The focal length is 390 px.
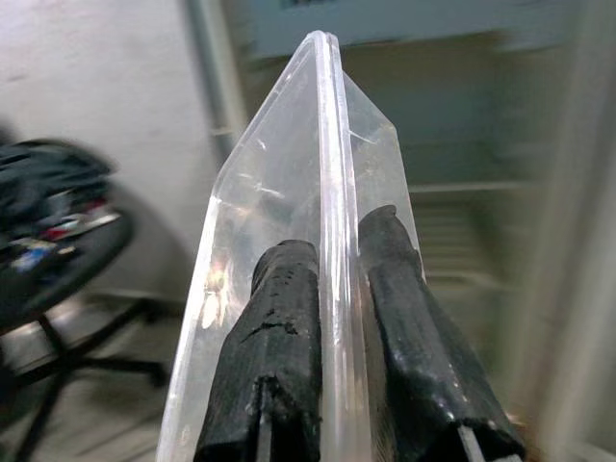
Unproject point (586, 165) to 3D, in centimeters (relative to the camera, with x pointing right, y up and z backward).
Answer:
(32.2, 7.1, -43.7)

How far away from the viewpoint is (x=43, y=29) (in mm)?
1001

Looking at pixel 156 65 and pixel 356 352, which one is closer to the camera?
pixel 356 352

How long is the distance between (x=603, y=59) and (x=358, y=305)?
472 millimetres

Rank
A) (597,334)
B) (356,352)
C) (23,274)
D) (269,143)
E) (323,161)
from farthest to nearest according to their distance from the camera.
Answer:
(23,274), (597,334), (269,143), (323,161), (356,352)

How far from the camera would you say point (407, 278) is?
7.0 cm

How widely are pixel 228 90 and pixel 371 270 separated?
1.559ft

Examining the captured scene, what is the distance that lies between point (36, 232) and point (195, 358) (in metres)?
0.985

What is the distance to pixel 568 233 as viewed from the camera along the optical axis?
48.7 cm

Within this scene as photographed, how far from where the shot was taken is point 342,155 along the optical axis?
102 millimetres

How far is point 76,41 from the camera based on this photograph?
99.1 cm

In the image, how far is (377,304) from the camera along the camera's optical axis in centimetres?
6.7

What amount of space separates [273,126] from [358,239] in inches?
3.54

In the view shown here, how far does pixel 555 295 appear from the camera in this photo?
1.740 feet

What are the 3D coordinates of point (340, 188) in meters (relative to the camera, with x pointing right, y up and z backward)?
(0.009, 0.010, -0.096)

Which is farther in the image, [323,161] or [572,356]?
[572,356]

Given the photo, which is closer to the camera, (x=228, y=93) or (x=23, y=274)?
(x=228, y=93)

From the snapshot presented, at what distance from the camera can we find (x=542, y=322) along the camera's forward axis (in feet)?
1.864

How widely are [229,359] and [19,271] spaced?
97.3 centimetres

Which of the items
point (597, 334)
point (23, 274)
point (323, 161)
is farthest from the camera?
point (23, 274)

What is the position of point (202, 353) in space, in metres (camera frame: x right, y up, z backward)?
(-0.038, -0.047, -0.143)

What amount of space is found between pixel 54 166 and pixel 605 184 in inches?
44.93

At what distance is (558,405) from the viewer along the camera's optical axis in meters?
0.554
